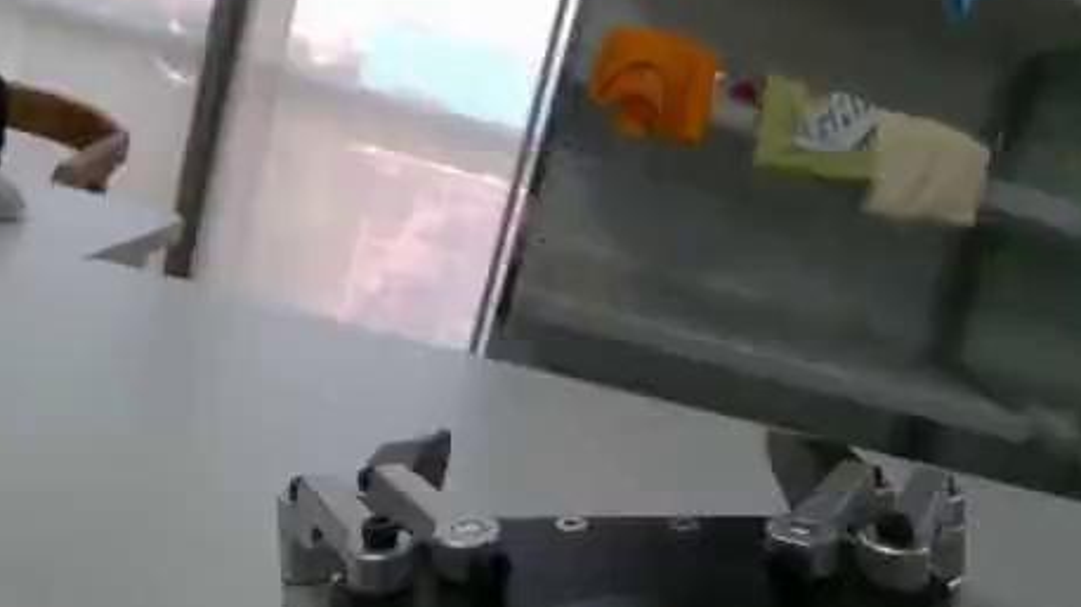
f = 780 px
Does the width of the fabric seen at (654, 69) exceed 10 centimeters?
[a] No [b] Yes
b
